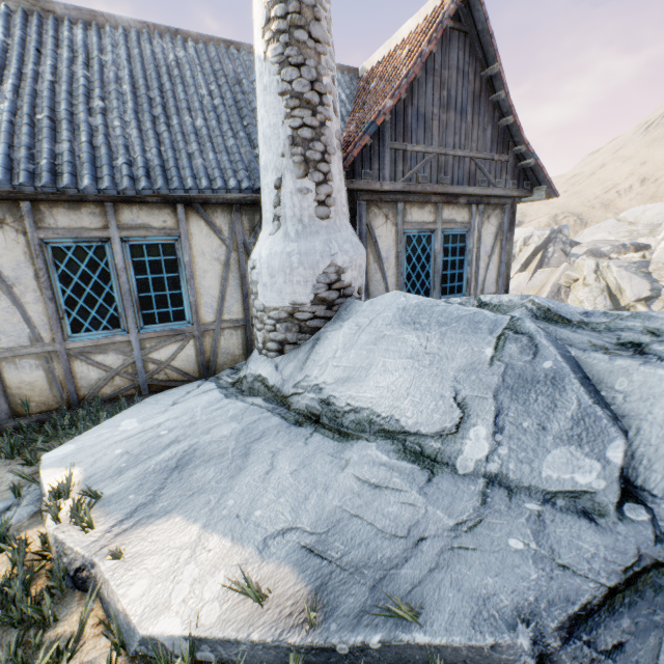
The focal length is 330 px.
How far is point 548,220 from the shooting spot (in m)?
45.2

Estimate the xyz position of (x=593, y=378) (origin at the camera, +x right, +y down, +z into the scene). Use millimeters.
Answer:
(2099, 370, 2660)

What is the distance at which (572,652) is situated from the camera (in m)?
1.69

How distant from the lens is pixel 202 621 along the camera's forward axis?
1.84 m

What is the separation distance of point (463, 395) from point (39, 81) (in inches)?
261

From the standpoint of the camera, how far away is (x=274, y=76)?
4020mm

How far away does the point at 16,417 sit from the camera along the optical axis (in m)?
4.42

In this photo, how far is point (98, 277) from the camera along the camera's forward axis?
4508 millimetres

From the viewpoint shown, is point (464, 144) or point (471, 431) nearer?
point (471, 431)

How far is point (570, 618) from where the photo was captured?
1.72 meters

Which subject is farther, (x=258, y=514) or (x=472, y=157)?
(x=472, y=157)

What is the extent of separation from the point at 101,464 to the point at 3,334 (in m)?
2.54

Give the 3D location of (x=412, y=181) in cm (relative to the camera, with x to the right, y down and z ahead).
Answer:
(132, -248, 545)

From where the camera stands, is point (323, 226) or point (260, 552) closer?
point (260, 552)

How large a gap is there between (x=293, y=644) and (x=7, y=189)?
16.6 ft

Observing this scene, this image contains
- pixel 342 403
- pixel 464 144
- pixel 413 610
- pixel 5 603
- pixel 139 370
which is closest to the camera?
pixel 413 610

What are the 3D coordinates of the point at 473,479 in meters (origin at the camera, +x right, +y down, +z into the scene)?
(1.04, 1.08, 2.43)

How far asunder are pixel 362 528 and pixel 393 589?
401 millimetres

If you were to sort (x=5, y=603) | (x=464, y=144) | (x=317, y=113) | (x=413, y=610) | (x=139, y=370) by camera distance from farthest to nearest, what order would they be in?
(x=464, y=144), (x=139, y=370), (x=317, y=113), (x=5, y=603), (x=413, y=610)

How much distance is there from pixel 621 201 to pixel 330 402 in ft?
198

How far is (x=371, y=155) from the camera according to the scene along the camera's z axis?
5043mm

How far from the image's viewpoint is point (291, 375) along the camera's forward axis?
4211 mm

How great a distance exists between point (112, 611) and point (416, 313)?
131 inches
